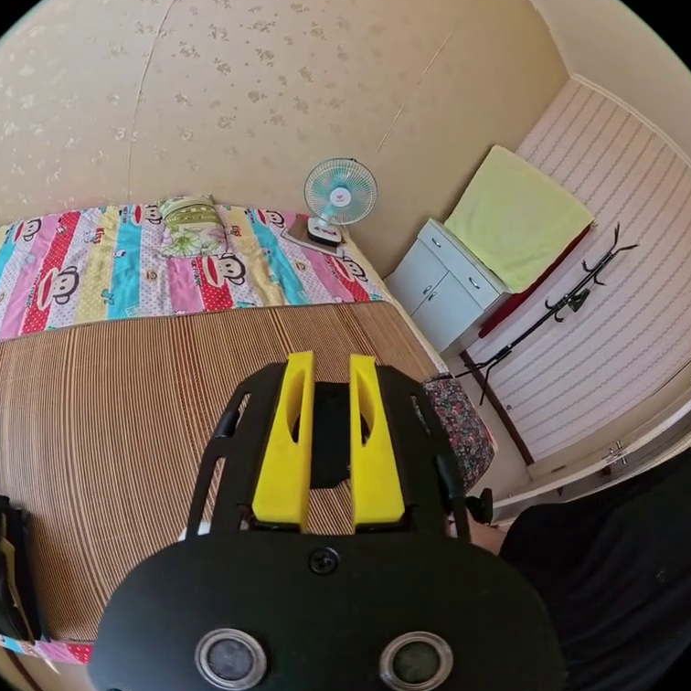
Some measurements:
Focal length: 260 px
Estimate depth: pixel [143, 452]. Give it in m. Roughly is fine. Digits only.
0.50
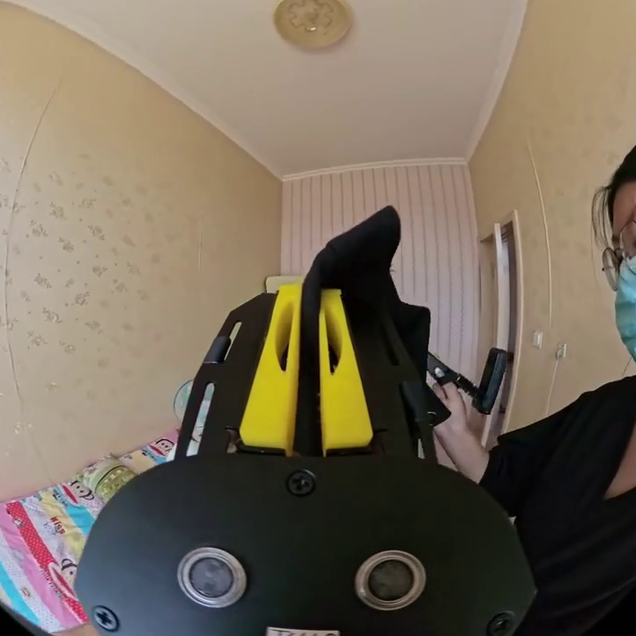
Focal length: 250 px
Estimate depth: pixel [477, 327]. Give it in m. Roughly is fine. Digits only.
2.76
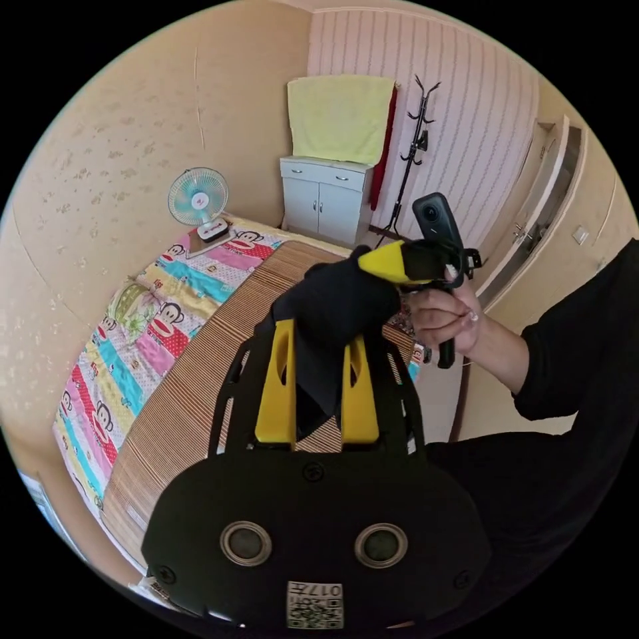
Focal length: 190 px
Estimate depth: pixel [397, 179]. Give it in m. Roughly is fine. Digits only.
1.73
